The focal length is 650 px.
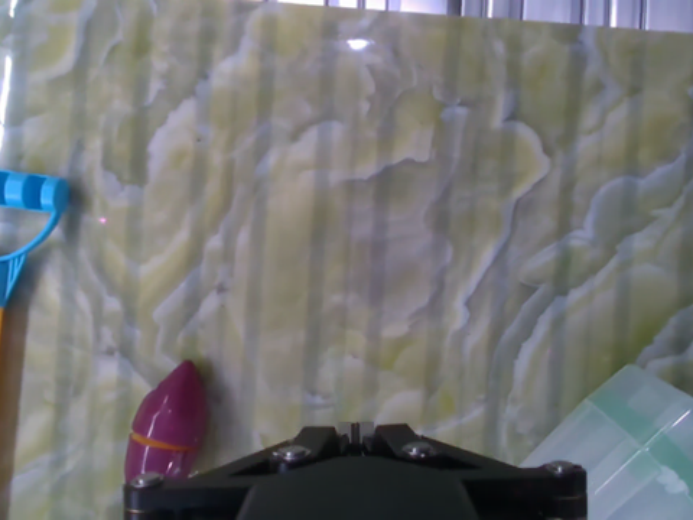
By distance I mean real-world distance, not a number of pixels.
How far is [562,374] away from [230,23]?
12.31 inches

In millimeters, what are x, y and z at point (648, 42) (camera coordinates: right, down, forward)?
(195, -140, 416)

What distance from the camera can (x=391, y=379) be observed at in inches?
16.70

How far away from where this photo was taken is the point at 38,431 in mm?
431

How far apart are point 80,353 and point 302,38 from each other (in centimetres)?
24.9

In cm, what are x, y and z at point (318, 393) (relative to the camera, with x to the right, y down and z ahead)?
(-1.8, 8.7, 42.6)

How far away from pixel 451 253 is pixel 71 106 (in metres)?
0.262

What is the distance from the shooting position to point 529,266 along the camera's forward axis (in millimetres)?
420

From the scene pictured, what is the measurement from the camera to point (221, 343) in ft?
1.401

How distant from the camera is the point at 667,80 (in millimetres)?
416

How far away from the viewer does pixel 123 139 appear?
1.397 ft

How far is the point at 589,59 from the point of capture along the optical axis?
1.367 feet

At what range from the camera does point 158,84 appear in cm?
42.5

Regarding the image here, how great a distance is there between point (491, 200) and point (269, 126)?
0.152 metres

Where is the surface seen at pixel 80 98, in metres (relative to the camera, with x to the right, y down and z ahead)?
(-0.171, -0.104, 0.426)

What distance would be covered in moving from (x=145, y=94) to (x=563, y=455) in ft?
1.127

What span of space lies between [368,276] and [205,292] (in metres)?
0.106

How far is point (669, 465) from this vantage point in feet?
1.061
